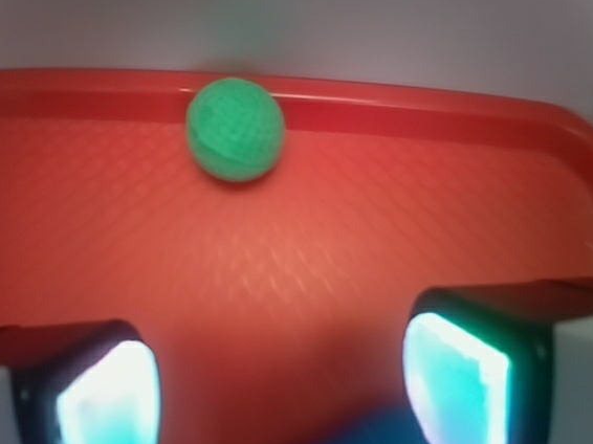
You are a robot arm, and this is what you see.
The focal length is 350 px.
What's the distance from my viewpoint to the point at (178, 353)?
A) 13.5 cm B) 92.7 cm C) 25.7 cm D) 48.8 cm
A) 13.5 cm
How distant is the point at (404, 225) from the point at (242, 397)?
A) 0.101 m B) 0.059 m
A) 0.101 m
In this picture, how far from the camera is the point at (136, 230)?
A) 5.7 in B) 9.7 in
A) 5.7 in
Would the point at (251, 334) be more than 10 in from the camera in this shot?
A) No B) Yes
A) No
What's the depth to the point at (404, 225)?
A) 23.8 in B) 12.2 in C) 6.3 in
C) 6.3 in
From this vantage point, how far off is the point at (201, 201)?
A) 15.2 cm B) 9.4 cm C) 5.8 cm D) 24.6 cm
A) 15.2 cm
